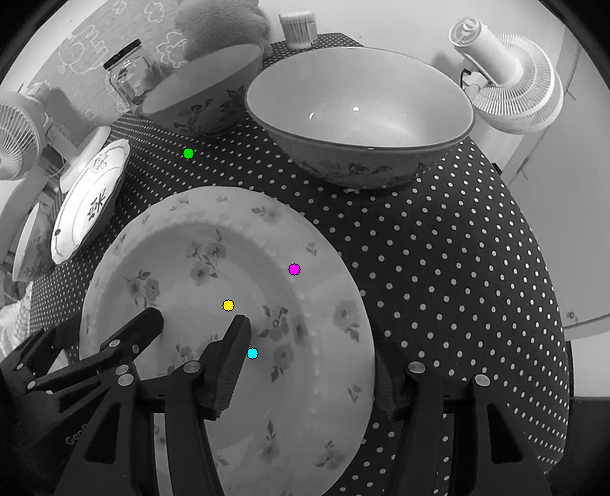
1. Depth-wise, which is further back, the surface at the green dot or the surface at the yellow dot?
The surface at the green dot.
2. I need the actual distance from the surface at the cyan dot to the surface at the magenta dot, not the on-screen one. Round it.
Approximately 2 inches.
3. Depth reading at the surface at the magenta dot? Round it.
Approximately 4 inches.
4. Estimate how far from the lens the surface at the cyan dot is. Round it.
Approximately 5 inches.
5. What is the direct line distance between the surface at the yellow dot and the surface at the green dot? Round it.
Approximately 7 inches.
